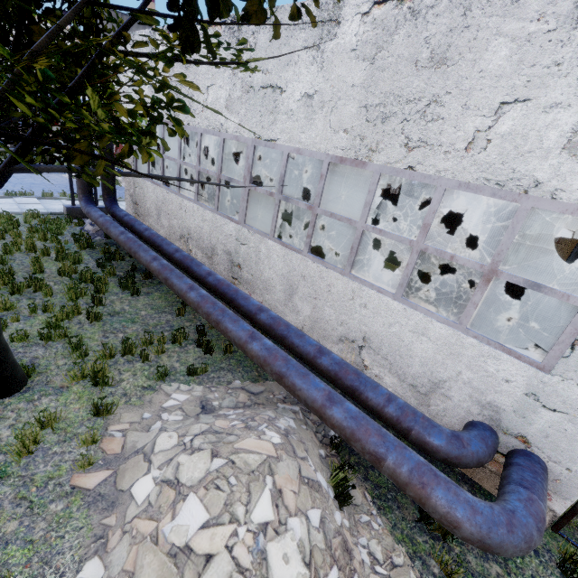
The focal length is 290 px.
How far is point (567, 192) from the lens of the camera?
4.10m

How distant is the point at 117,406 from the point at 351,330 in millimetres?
5142

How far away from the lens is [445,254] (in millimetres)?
5340

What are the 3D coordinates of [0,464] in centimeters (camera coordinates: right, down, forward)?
(-439, 267, 439)

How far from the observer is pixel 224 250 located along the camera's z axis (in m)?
9.90

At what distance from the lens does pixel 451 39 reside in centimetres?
465

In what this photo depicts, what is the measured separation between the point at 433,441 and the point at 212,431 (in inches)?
147

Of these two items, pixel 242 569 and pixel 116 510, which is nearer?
pixel 242 569

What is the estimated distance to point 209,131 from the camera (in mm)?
9250

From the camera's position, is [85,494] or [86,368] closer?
[85,494]

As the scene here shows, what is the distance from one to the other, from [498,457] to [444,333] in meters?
2.44

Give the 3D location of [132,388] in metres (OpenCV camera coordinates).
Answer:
(-3.30, 2.10, 6.09)

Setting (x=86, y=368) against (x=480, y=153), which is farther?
(x=86, y=368)

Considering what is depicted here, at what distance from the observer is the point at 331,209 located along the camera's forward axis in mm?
13156

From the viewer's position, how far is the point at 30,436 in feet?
15.3

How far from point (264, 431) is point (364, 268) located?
477cm

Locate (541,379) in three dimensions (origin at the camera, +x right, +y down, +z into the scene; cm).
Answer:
(412, 148, 471)

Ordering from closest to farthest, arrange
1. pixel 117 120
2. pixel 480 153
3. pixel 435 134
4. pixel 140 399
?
pixel 117 120 < pixel 480 153 < pixel 435 134 < pixel 140 399

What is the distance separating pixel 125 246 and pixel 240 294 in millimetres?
5024

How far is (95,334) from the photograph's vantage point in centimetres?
734

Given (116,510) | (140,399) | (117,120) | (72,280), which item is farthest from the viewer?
(72,280)

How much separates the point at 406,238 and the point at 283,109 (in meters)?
4.45

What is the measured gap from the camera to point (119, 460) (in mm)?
4770
